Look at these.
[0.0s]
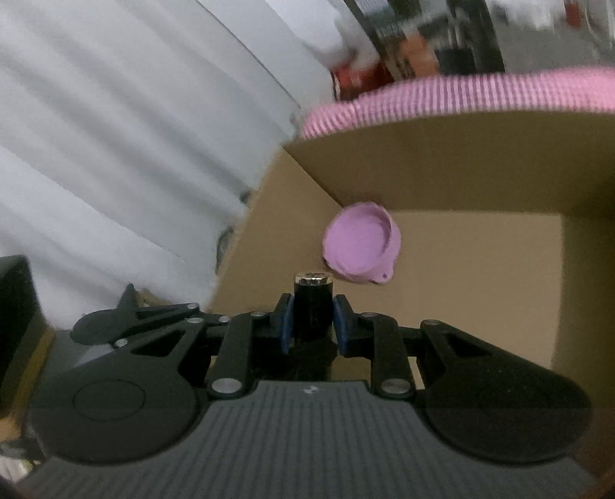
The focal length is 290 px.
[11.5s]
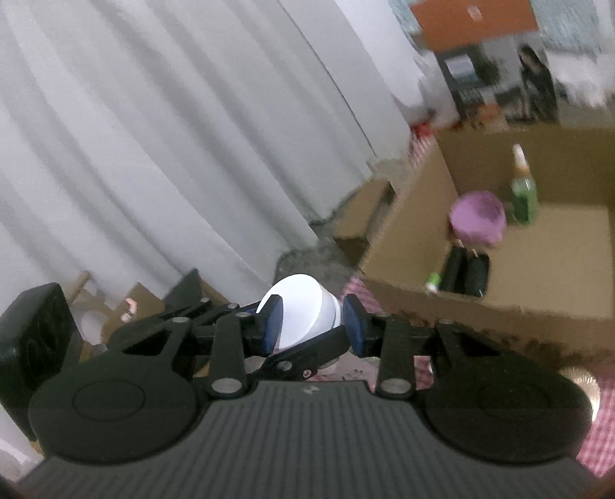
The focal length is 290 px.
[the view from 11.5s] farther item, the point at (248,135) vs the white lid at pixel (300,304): the point at (248,135)
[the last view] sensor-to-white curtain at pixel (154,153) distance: 87.7 centimeters
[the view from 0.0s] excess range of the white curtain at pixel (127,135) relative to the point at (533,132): 70.4 centimeters
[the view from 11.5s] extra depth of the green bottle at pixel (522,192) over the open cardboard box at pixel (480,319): 8.4 centimeters
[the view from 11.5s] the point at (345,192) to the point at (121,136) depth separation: 67.6 centimeters
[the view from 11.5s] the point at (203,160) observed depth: 100.4 centimeters
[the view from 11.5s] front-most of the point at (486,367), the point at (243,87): the point at (486,367)
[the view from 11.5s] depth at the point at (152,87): 82.3 centimeters
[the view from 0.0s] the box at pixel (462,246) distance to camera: 21.6 centimeters
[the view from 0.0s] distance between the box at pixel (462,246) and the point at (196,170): 106.6 centimeters
